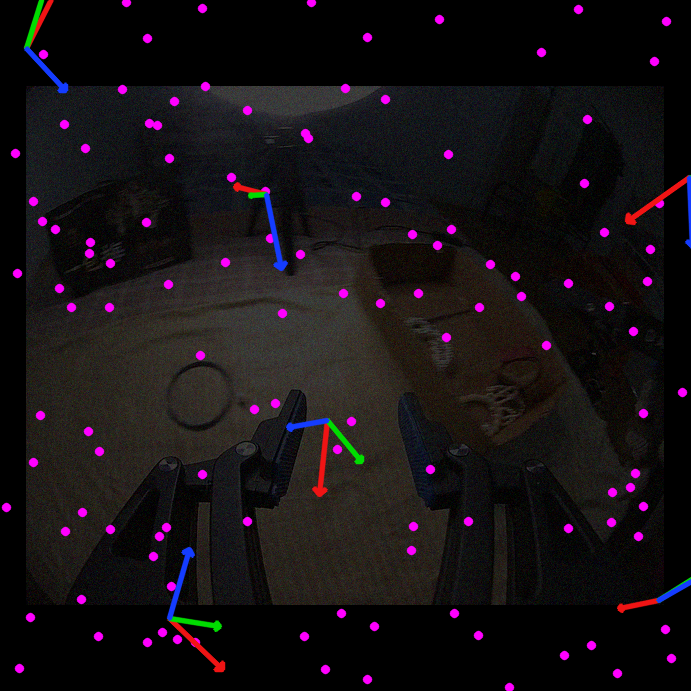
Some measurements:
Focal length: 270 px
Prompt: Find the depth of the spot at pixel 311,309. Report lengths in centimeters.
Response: 30.8 cm

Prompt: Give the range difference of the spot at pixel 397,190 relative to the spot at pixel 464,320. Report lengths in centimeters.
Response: 38.6 cm

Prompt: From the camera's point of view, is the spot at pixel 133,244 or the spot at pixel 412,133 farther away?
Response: the spot at pixel 412,133

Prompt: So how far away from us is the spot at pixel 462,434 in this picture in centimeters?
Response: 19.9 cm

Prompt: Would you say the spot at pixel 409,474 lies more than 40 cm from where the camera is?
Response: no

